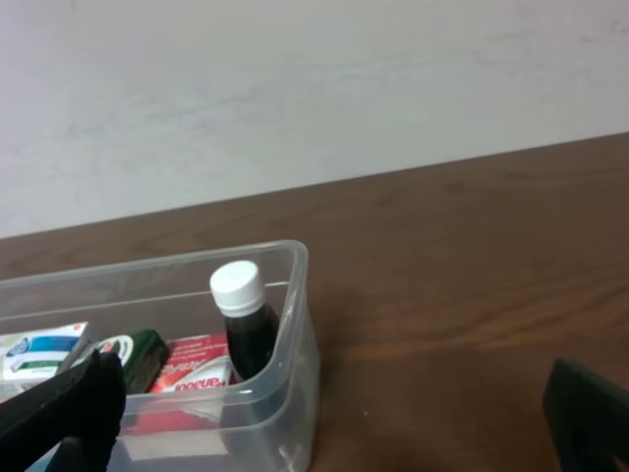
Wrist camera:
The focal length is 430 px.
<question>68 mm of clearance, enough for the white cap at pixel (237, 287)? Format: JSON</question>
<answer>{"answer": true}</answer>
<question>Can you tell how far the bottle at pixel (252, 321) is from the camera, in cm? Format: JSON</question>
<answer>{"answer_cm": 24.4}</answer>
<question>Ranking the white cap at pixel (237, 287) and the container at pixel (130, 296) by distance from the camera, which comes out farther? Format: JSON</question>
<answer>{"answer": "container"}</answer>
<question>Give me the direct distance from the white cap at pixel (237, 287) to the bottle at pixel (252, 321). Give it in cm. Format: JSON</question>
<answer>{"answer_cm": 2.3}</answer>
